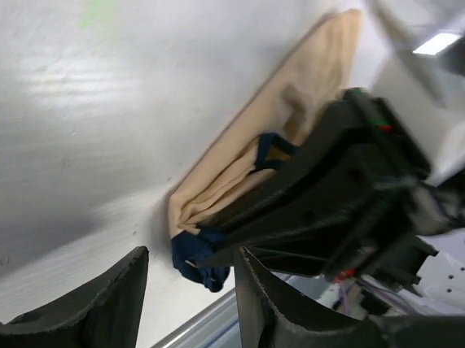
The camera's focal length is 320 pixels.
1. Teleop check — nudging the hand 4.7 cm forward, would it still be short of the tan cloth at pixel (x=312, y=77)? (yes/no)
yes
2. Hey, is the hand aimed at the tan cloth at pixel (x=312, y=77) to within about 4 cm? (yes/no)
no
